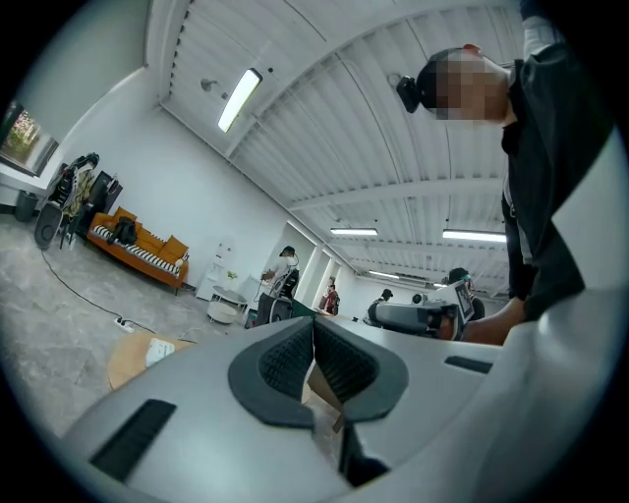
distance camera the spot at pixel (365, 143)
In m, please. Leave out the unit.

1.69

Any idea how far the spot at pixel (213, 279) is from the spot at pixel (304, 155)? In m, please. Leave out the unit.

2.87

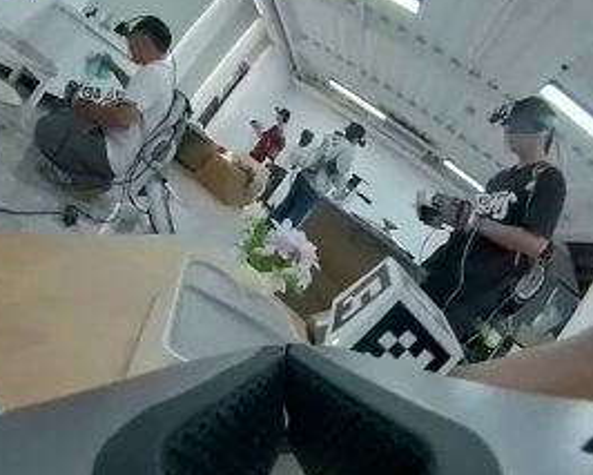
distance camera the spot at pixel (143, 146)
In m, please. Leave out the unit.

1.58

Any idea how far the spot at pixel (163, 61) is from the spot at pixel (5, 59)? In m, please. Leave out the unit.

1.85

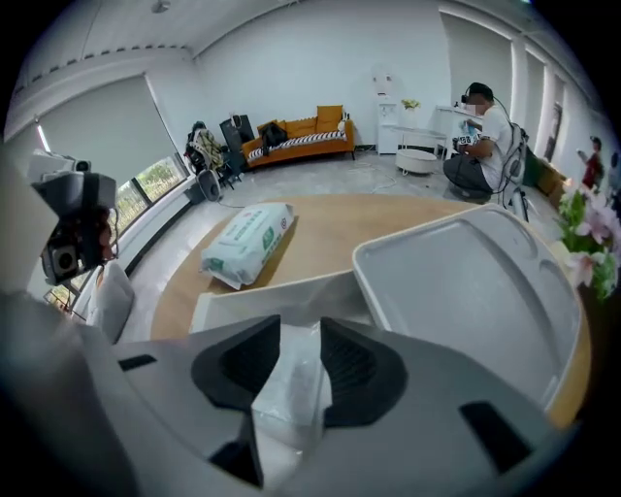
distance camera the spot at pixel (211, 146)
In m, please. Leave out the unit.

1.63

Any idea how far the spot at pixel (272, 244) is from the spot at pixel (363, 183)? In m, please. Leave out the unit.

1.41

